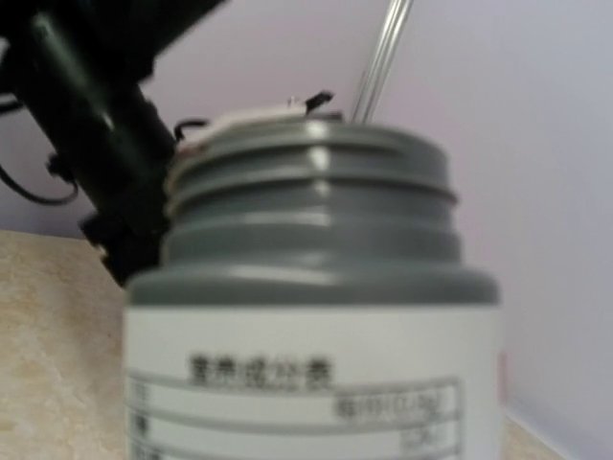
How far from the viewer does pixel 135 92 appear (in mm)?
242

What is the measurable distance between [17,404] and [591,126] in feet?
2.31

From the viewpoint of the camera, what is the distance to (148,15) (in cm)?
21.0

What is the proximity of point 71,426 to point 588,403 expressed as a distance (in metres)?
0.57

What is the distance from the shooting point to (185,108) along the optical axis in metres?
0.74

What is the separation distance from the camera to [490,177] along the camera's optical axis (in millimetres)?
698

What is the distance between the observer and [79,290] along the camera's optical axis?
0.54 meters

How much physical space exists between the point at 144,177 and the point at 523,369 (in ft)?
1.91

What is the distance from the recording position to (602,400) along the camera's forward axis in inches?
20.64

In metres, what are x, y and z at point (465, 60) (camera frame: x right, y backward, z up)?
(0.268, -0.755, 0.278)

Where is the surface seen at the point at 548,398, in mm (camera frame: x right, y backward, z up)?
(323, -581, -220)

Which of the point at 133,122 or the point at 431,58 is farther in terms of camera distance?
the point at 431,58

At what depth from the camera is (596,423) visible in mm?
525

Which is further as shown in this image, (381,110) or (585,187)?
(381,110)

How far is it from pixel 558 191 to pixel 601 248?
0.323 ft

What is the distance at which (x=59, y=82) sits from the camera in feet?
0.73

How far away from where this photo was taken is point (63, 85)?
222mm

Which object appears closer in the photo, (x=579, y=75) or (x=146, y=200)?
(x=146, y=200)

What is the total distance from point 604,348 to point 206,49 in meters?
0.70

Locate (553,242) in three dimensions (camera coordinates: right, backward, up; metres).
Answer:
(0.335, -0.608, -0.017)

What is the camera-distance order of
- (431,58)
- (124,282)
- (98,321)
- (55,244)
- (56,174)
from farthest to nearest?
(431,58)
(55,244)
(98,321)
(56,174)
(124,282)

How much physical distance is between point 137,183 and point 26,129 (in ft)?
1.66

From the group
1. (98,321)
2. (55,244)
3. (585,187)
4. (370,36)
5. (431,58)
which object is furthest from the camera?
(370,36)
